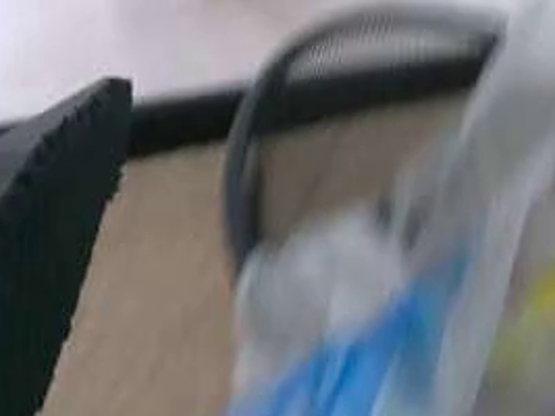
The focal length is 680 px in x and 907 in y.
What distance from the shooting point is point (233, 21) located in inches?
24.32

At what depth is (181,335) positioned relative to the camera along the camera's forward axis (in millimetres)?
571

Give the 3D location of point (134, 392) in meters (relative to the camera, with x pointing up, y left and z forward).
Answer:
(-0.104, 0.107, 0.544)

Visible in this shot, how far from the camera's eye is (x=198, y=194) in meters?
0.650

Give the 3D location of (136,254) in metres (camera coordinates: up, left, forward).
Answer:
(-0.029, 0.121, 0.609)

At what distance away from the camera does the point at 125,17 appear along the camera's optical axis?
58.2cm

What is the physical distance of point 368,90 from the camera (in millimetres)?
713

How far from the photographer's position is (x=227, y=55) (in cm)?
63.7

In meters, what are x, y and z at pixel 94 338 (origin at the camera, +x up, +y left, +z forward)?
(-0.076, 0.143, 0.565)

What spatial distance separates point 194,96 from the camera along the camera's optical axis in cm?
65.5

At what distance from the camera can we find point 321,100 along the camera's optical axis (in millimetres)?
700

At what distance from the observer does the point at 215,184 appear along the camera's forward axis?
655 millimetres
